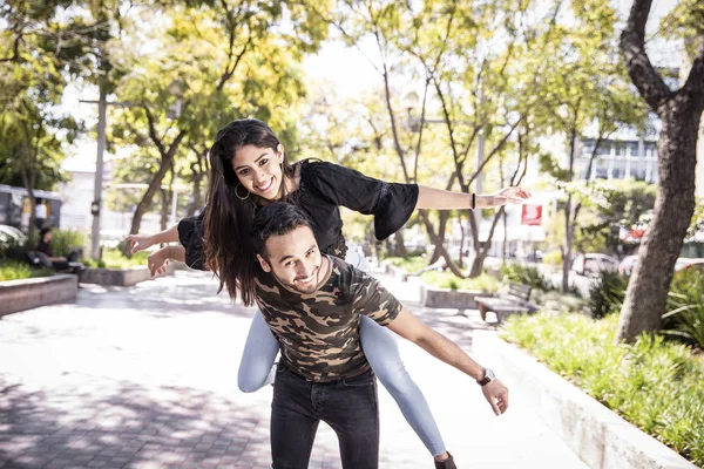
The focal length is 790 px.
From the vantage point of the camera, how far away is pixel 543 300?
16.3 metres

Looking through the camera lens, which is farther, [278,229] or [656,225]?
[656,225]

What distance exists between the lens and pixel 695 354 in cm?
894

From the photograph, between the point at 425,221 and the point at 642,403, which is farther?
the point at 425,221

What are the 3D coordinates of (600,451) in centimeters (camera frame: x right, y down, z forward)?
(172, 151, 546)

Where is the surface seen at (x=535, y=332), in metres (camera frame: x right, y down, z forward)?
(2.22, 1.19, 9.53)

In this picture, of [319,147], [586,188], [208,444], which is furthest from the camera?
[319,147]

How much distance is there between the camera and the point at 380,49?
17.9 meters

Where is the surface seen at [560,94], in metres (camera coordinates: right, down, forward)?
(4.80, -3.23, 18.16)

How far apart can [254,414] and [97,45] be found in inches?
365

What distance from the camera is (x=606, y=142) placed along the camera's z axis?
21797 millimetres

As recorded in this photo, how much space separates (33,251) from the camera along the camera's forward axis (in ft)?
56.5

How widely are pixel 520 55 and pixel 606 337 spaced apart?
10.4 m

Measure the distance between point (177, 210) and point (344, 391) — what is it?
50.0 metres

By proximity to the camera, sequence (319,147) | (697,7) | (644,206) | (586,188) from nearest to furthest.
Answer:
(697,7) < (586,188) < (319,147) < (644,206)

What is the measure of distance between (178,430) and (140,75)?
13.2 metres

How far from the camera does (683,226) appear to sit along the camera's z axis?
844 cm

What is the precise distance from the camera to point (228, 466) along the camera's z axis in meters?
5.07

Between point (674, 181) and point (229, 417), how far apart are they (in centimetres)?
530

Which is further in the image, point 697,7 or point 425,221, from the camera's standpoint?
point 425,221

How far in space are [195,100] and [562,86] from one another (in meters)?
8.73

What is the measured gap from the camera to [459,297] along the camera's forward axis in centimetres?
1788

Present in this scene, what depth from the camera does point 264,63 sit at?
20.3 meters
